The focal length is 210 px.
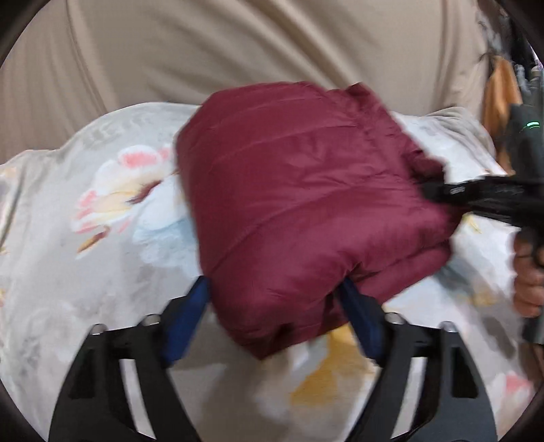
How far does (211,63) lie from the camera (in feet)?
1.030

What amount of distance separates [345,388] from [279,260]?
0.331ft

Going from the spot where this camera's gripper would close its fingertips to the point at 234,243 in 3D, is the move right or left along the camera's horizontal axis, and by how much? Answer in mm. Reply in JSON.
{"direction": "left", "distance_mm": 21}

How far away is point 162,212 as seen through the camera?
0.730 feet

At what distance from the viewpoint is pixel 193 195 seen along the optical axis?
6.17 inches

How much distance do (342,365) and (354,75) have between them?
552mm

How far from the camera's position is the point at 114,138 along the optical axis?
0.281 m

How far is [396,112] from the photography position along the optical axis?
1.603ft

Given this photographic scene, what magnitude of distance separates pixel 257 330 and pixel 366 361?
0.275 feet

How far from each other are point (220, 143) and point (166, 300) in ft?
0.440

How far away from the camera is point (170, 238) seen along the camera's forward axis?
7.73 inches

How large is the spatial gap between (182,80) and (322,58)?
30.2 cm

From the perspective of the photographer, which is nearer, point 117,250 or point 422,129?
point 117,250

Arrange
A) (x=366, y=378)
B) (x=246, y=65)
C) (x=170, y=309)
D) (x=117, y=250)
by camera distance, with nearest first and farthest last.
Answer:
(x=170, y=309), (x=366, y=378), (x=117, y=250), (x=246, y=65)

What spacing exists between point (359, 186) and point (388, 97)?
54.0cm

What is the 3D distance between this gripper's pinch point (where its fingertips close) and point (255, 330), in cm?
3.9

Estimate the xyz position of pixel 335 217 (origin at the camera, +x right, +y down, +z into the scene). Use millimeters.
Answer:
(34, -3, 110)

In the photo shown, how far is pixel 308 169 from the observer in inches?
5.11

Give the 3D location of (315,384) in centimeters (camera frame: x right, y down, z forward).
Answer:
(2.7, 10.5, 10.3)

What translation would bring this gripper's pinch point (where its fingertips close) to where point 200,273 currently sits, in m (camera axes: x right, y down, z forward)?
(-0.062, 0.009, 0.037)

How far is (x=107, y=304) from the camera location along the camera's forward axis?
0.133m

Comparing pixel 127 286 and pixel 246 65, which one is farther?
pixel 246 65

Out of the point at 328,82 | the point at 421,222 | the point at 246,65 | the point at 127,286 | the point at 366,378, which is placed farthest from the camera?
the point at 328,82

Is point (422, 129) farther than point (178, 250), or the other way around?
point (422, 129)

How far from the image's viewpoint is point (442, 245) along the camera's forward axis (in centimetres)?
14.4

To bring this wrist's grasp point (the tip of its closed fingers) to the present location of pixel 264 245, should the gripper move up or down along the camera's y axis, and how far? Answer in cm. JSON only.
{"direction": "up", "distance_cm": 2.3}

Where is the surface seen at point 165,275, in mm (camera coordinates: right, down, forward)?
(-95, 47, 163)
